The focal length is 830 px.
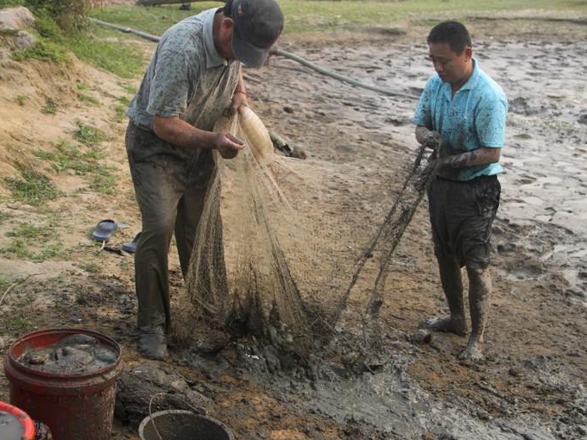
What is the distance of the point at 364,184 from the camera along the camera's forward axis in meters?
8.06

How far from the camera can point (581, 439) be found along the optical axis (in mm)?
4304

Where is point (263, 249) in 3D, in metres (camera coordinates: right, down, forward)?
(-0.16, 0.16, 4.52)

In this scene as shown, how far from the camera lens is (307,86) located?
12409 millimetres

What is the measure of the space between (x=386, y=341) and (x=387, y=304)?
620 millimetres

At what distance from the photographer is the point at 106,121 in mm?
8302

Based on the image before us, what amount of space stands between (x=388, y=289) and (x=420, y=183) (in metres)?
1.27

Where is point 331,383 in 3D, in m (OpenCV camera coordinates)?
(0.21, 0.90, 4.57)

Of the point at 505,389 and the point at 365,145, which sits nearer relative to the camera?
the point at 505,389

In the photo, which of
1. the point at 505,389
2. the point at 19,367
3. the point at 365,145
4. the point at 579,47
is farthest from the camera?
the point at 579,47

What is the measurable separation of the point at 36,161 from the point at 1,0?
3.23 meters

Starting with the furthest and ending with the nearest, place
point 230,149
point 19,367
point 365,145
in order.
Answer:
point 365,145
point 230,149
point 19,367

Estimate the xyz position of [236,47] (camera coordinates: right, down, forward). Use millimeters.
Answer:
(-266, -817, 3925)

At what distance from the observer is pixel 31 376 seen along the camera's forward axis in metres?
3.10

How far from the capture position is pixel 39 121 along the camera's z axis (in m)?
7.54

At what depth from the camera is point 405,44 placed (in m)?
16.7

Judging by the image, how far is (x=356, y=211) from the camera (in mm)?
7307

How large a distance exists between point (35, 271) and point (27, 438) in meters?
2.47

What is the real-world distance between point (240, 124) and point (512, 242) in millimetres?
3367

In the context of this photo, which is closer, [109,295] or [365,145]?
[109,295]

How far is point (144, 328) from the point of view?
14.4 ft

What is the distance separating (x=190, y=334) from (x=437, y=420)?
1395 millimetres

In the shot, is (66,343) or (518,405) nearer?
(66,343)
